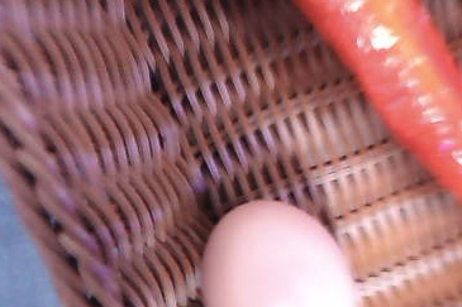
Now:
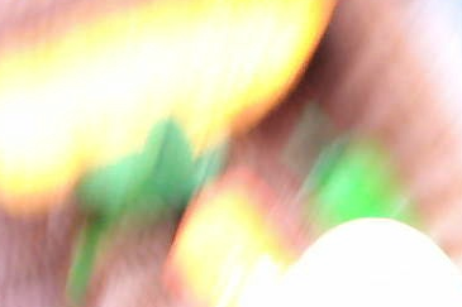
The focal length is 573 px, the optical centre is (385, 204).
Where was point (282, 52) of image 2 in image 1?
out of view
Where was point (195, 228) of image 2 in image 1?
out of view
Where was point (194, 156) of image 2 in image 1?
out of view
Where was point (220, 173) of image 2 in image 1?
out of view
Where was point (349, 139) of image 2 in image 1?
out of view
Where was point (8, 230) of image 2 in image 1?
out of view
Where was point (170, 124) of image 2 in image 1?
out of view
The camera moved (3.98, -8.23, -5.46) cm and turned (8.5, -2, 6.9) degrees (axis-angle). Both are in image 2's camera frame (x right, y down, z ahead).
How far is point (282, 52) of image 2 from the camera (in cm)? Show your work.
Same point in image 1: out of view, so can't triangulate
Estimated depth ≈ 23.0 cm
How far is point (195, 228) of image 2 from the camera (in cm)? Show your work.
Same point in image 1: out of view, so can't triangulate
Estimated depth ≈ 21.9 cm
